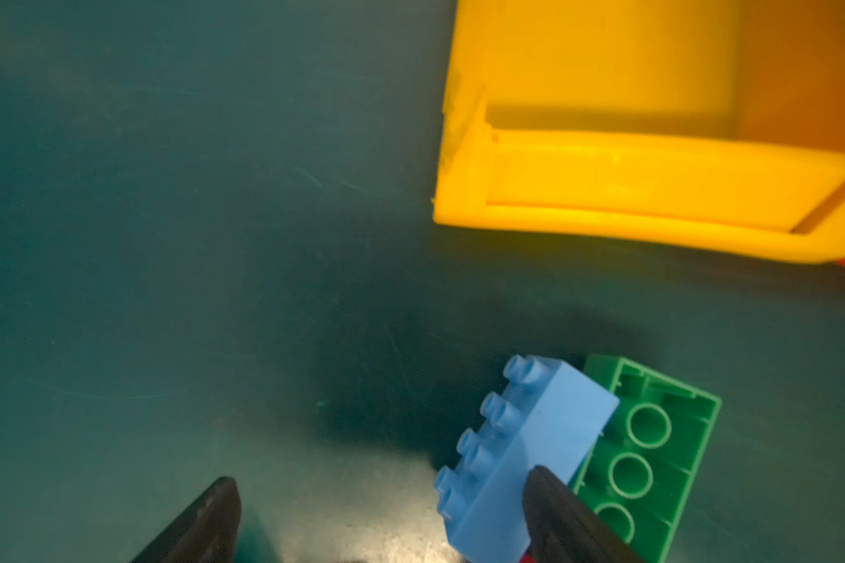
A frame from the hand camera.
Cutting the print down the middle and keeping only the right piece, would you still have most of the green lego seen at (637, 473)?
yes
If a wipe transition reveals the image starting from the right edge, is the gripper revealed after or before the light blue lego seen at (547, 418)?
after
